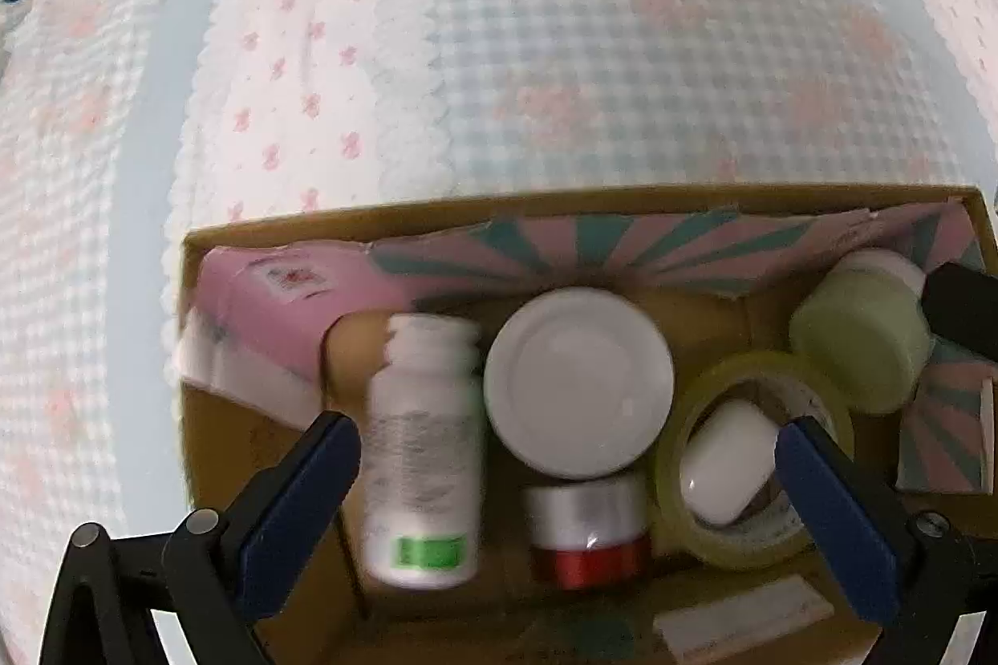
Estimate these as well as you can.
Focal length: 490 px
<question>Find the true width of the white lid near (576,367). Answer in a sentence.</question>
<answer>Measured across, the white lid near (576,367) comes to 2.7 inches.</answer>
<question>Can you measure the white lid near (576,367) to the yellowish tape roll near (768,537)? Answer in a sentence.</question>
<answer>The yellowish tape roll near (768,537) lies at a distance from the white lid near (576,367) of about 4.7 inches.</answer>
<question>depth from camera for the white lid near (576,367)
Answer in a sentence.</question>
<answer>The depth of the white lid near (576,367) is 6.8 inches.</answer>
